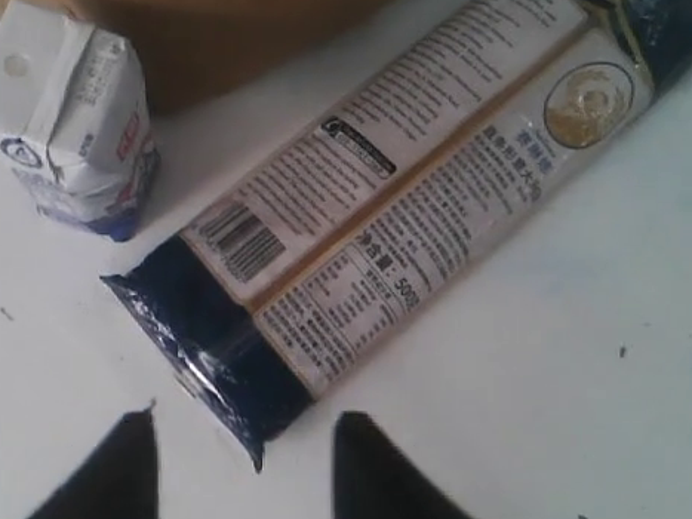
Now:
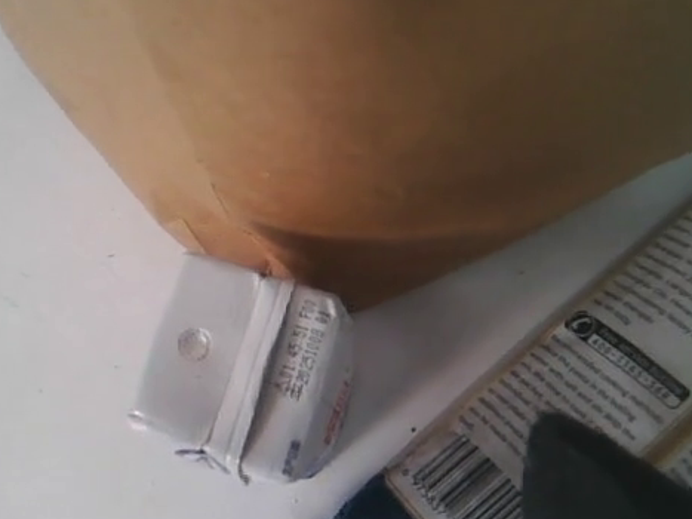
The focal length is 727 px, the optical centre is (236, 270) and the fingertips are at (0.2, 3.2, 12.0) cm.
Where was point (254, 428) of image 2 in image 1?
[59, 123]
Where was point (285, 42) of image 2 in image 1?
out of view
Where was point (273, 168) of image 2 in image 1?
out of view
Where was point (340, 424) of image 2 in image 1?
[140, 174]
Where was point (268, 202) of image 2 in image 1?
out of view
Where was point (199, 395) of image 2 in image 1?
[19, 101]
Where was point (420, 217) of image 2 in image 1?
out of view
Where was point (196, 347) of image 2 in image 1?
[18, 66]
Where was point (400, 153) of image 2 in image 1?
out of view
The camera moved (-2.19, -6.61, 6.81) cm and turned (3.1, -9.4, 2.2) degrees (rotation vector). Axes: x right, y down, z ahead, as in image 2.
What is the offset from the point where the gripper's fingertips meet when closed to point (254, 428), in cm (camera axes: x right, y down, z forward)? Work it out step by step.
In image 1: (59, 123)
Lens distortion: small
Without the rotation = (59, 123) rotated by (-3.1, 9.4, -2.2) degrees = (178, 171)
Parallax in y = 171 - 428 = -257 px
Pixels from centre = 171 - 270 = -99 px
Depth = (focal length · move down - pixels from centre · move ahead) / parallax = (727 · (-6.61) - (-99) · 6.81) / (-257) = (-4805.47 - (-674.19)) / (-257) = -4131.28 / (-257) = 16.1 cm
Right of the camera = (x - centre x) · depth / focal length = (254 - 236) · 16.1 / 727 = 0.4 cm
Down from the camera = (y - centre y) · depth / focal length = (428 - 270) · 16.1 / 727 = 3.5 cm
From the fingertips = (right, down, depth) - fingertips = (0.4, 3.5, 16.1) - (0.2, 3.2, 12.0) = (0.2, 0.3, 4.1) cm
Would closing now pinch that exact spot? no
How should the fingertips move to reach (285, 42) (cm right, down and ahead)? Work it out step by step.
In image 1: out of view, so can't triangulate
Depth by eye ≈ 10.3 cm
Right of the camera = (x - centre x) · depth / focal length = (285 - 236) · 10.3 / 727 = 0.7 cm
Down from the camera = (y - centre y) · depth / focal length = (42 - 270) · 10.3 / 727 = -3.2 cm
From the fingertips = (right, down, depth) - fingertips = (0.7, -3.2, 10.3) - (0.2, 3.2, 12.0) = (0.5, -6.4, -1.7) cm
Would closing now pinch that exact spot? no
